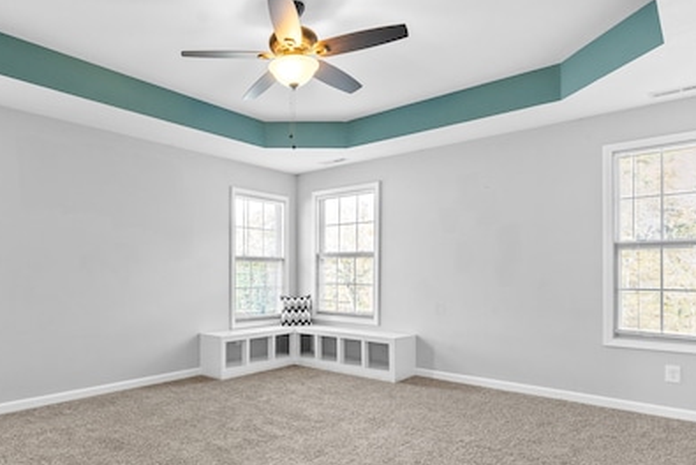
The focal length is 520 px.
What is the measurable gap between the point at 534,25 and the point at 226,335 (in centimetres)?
367

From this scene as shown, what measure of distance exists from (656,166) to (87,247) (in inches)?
185

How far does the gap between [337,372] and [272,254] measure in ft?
5.48

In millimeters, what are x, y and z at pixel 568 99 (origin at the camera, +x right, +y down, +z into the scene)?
(1608, -981, 4278)

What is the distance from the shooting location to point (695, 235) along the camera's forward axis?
4.30 metres

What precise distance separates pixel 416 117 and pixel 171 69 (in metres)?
2.30

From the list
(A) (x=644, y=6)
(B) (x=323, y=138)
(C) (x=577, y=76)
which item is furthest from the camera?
(B) (x=323, y=138)

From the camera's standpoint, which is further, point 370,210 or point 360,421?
point 370,210

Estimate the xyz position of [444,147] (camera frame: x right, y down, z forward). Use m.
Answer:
(0.94, -0.85, 5.55)

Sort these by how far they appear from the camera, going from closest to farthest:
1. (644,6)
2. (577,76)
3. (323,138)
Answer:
(644,6), (577,76), (323,138)

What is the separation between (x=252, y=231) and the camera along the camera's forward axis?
606cm

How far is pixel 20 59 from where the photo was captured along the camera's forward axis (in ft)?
10.8

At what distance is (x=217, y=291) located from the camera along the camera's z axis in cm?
547

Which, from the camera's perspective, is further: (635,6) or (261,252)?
(261,252)

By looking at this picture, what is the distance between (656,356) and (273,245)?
12.8ft

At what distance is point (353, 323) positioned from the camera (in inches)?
239

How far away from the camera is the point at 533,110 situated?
450 centimetres

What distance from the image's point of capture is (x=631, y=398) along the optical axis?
438 cm

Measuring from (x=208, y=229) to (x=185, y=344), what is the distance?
1.24 metres

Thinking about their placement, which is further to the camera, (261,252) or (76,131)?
(261,252)

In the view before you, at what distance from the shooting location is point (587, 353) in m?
4.60

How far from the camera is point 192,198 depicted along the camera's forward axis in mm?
5260

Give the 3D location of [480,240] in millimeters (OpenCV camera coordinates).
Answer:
(1231, 93, 5258)
